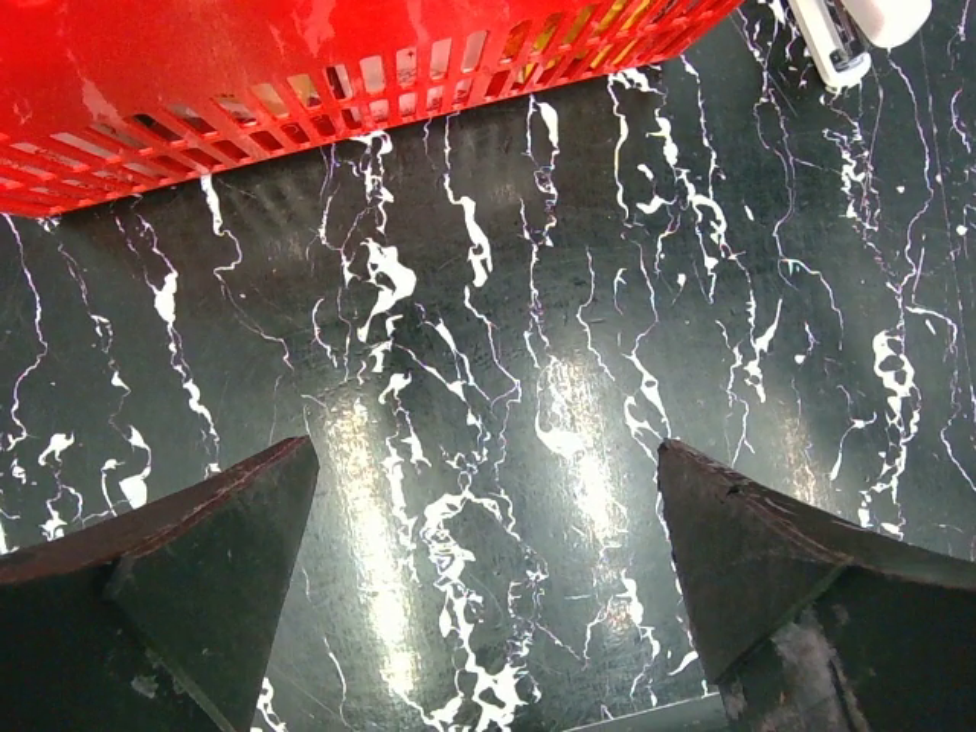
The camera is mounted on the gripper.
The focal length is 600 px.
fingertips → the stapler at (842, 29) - 366 mm.
